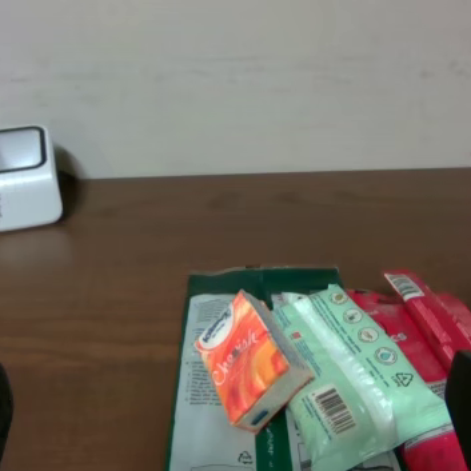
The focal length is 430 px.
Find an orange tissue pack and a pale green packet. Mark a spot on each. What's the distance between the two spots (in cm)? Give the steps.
Orange tissue pack: pixel (258, 368), depth ≈ 24.7 cm
Pale green packet: pixel (367, 406), depth ≈ 23.9 cm
Difference in the image plane ≈ 6.3 cm
Depth difference = 24.7 − 23.9 = 0.8 cm
Distance = √(difference in the image plane² + depth difference²) = √(6.3² + 0.8²) = 6.4 cm
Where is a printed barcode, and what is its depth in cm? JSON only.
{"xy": [328, 400], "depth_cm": 24.5}
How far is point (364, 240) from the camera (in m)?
0.454
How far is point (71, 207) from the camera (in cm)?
53.9
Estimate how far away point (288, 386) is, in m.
0.244
